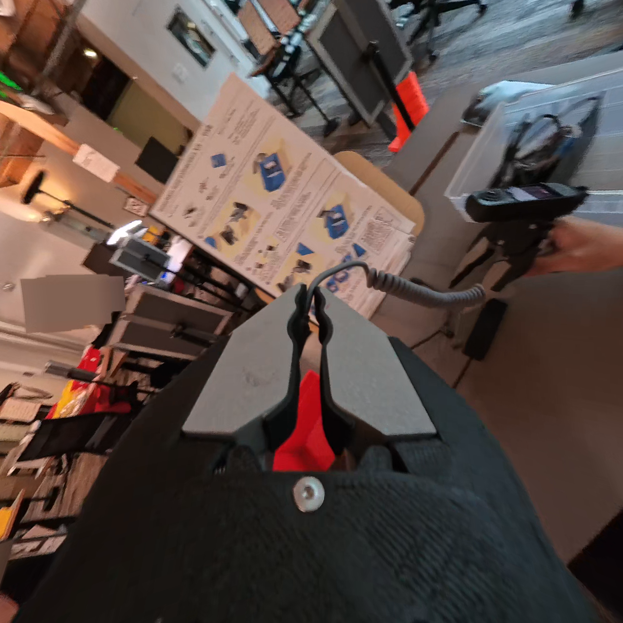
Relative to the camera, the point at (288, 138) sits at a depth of 48.3 cm.
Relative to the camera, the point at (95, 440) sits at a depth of 220.7 cm.
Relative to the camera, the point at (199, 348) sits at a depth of 95.6 cm.
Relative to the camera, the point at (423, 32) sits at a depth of 245.7 cm.
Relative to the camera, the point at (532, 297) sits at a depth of 42.8 cm.
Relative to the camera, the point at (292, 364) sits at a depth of 8.4 cm.
